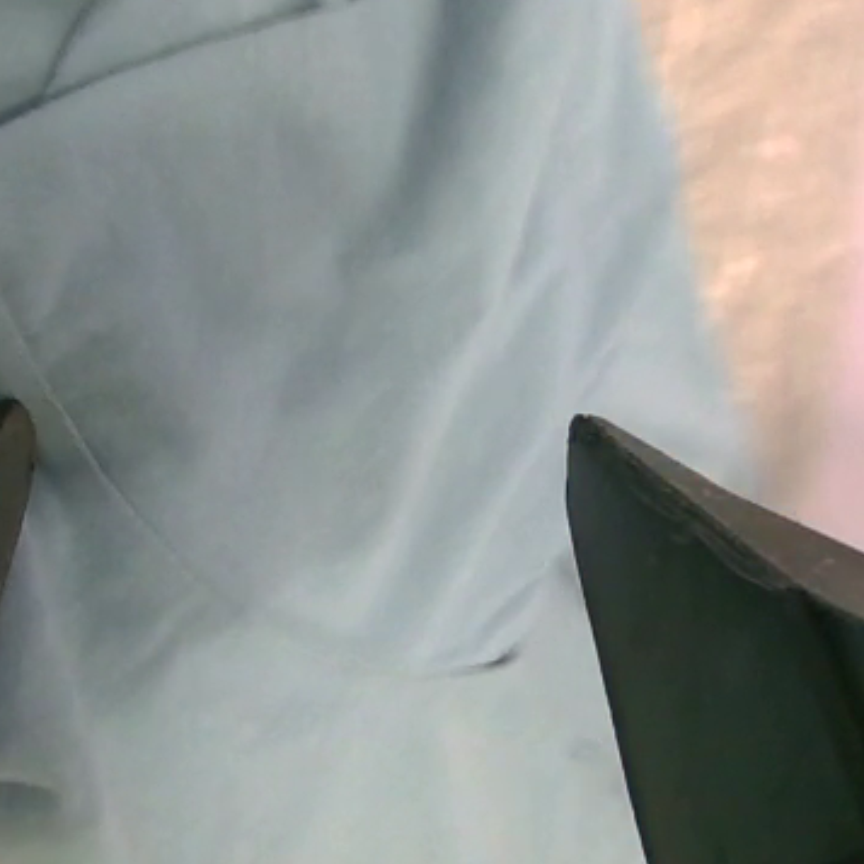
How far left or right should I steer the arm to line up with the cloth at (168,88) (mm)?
left by 21
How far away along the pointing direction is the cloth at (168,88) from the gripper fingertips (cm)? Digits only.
4.4
